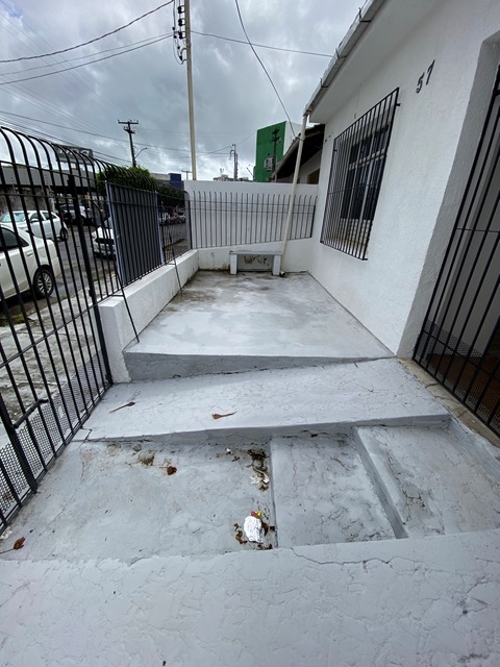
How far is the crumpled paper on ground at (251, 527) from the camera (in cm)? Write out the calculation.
Edge pixels: (252, 515), (252, 542)
Physical span ~ 15.8 cm
Apparent span = 542 - 515 = 27 px
Focal length ~ 290 px
Depth = focal length * physical span / apparent span = 290 * 15.8 / 27 = 169.7 cm
